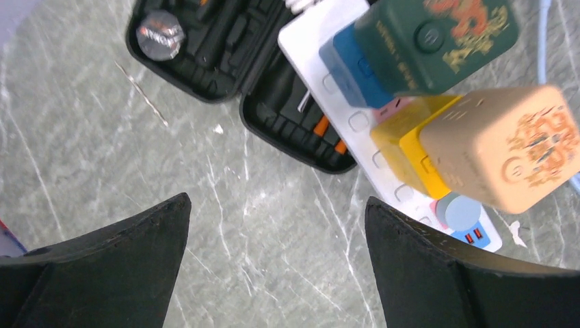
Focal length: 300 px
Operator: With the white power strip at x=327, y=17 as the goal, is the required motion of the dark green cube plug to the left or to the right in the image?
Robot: left
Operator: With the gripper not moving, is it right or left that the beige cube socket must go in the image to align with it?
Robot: left
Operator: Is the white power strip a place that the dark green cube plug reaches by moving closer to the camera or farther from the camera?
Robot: farther
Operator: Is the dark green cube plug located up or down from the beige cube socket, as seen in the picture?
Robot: up
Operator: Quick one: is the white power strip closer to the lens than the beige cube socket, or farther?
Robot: farther
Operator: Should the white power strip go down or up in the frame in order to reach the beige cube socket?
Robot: down
